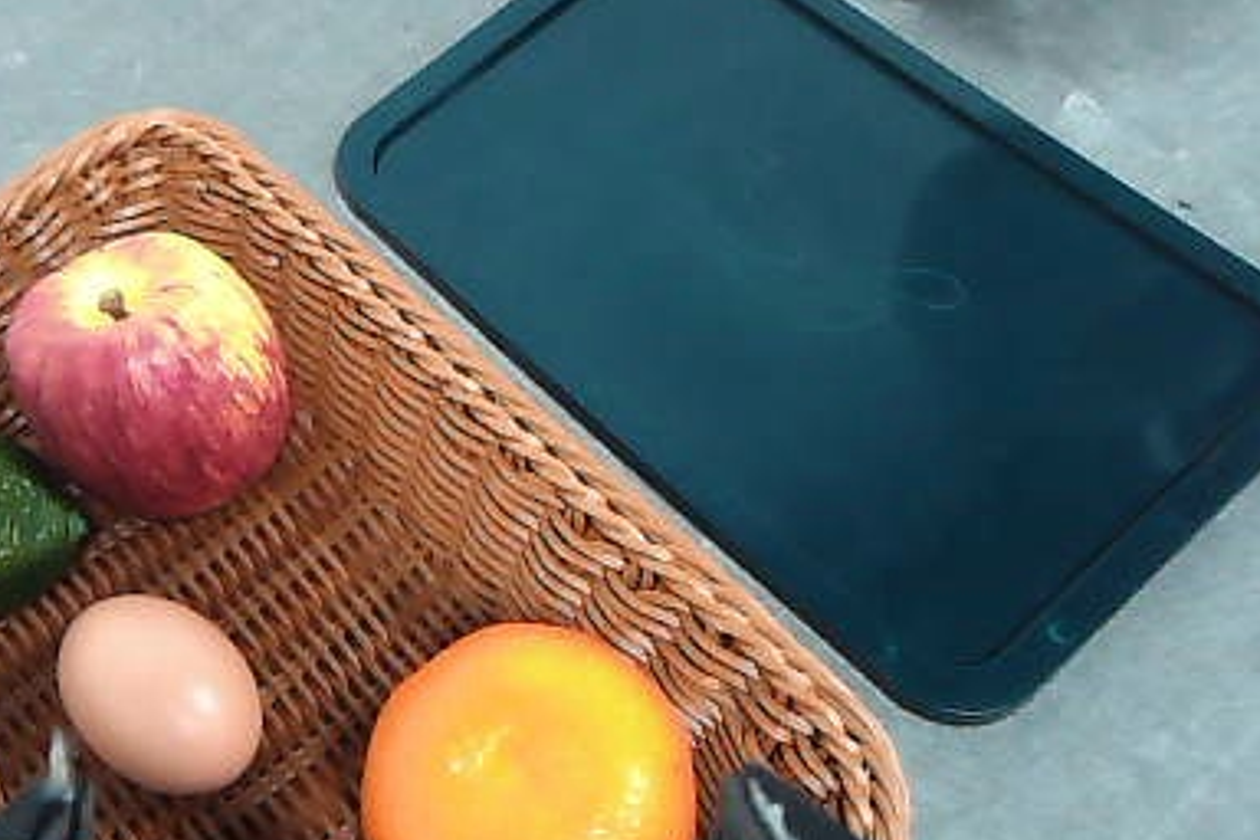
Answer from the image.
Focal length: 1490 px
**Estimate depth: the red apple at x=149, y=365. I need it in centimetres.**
37.3 centimetres

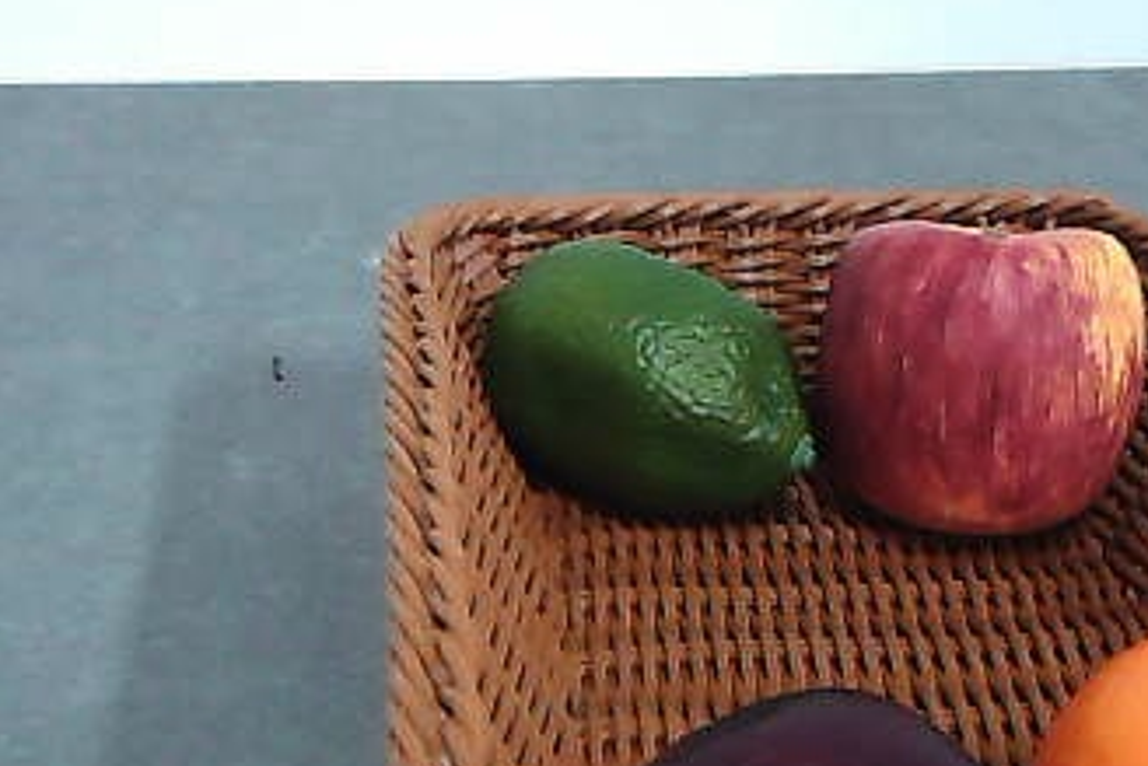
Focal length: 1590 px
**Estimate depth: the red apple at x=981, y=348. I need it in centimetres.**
33.3 centimetres

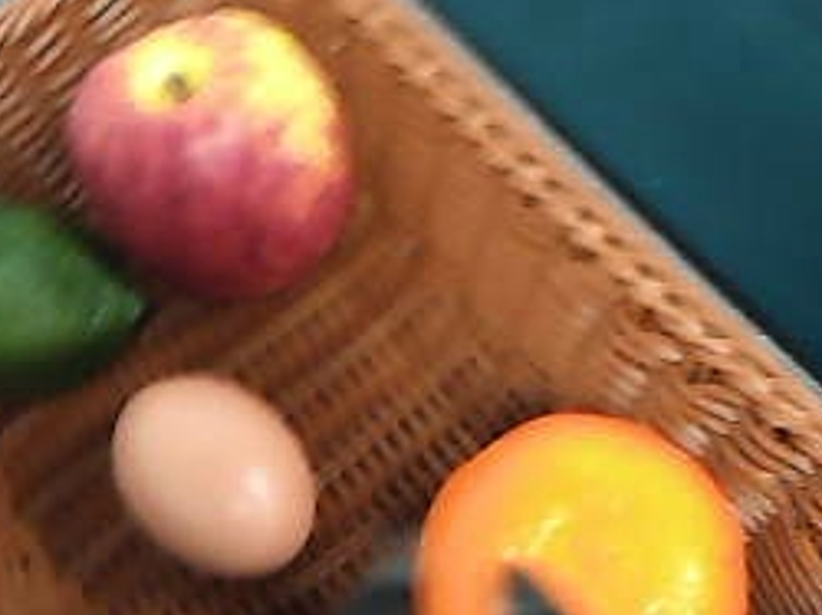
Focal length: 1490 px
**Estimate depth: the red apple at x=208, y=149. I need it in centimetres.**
37.4 centimetres

